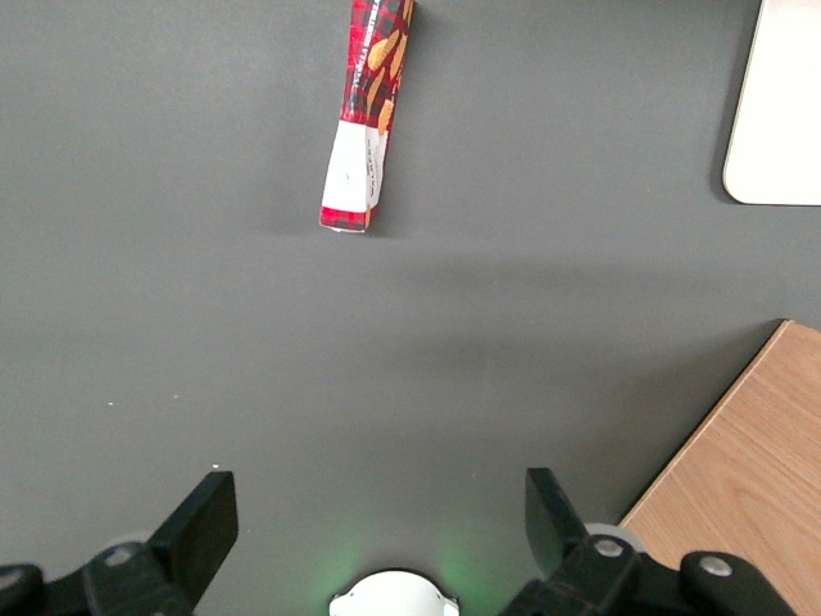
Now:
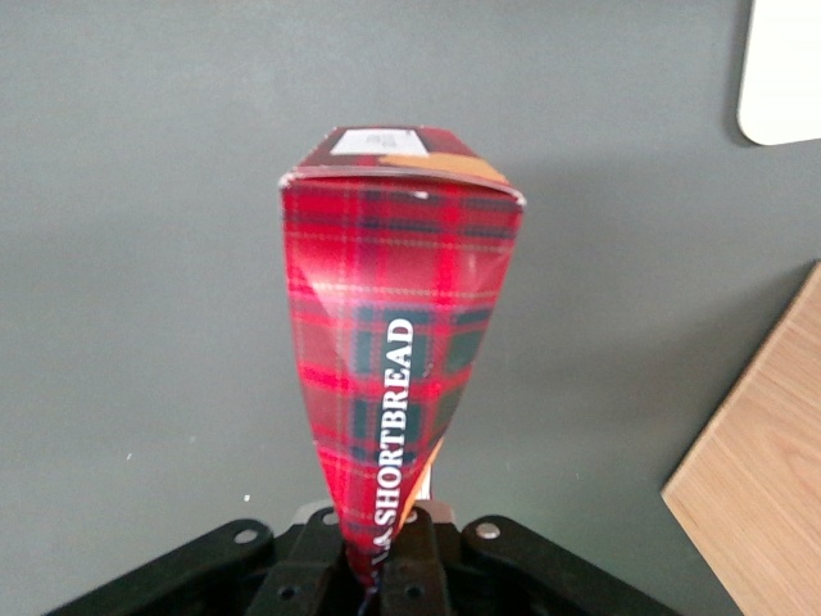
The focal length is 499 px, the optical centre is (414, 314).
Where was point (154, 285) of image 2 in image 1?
[175, 239]
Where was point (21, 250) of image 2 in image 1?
[62, 187]
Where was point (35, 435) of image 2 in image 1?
[29, 367]
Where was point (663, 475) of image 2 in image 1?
[622, 509]
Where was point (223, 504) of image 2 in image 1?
[194, 468]
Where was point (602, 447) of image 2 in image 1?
[566, 470]
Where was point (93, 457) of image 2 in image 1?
[79, 398]
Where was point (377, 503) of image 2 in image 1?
moved
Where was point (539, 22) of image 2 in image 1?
[559, 63]
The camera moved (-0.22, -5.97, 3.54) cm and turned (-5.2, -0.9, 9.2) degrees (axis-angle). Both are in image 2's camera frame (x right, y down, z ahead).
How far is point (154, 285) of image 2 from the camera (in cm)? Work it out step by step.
In image 1: (175, 239)
Lens distortion: small
Without the rotation = (175, 239) rotated by (5.2, 0.9, -9.2) degrees = (169, 232)
Shift in y = 232 − 285 = -53 px
Pixels from centre = 232 − 314 = -82 px
Depth = (focal length × move down − pixels from centre × move ahead) ÷ shift = (499 × (-5.97) − (-82) × 3.54) ÷ (-53) = (-2979.03 − (-290.28)) ÷ (-53) = -2688.75 ÷ (-53) = 50.7 cm
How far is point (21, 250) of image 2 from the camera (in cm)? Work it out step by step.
In image 1: (62, 187)
Lens distortion: small
Without the rotation = (62, 187) rotated by (5.2, 0.9, -9.2) degrees = (46, 198)
Shift in y = 198 − 250 = -52 px
Pixels from centre = 198 − 314 = -116 px
Depth = (focal length × move down − pixels from centre × move ahead) ÷ shift = (499 × (-5.97) − (-116) × 3.54) ÷ (-52) = (-2979.03 − (-410.64)) ÷ (-52) = -2568.39 ÷ (-52) = 49.4 cm
